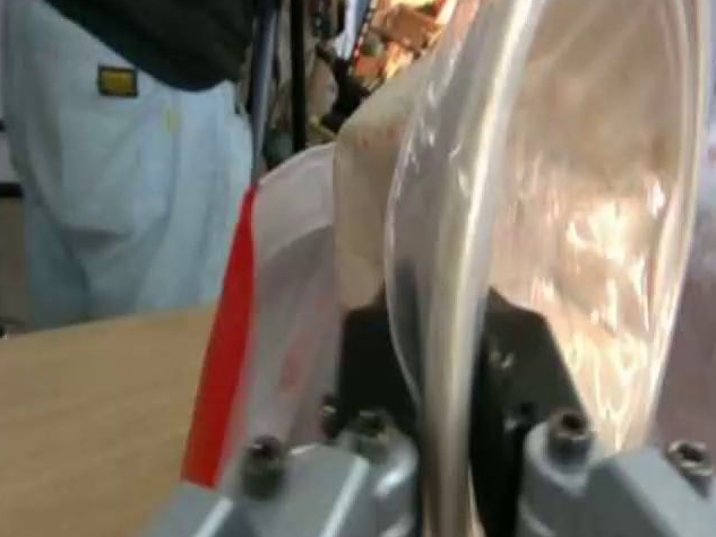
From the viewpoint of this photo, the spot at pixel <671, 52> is 16.2 cm away.
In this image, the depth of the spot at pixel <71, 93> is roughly 75.6 cm.
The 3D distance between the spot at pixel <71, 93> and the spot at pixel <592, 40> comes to 75.7 cm.
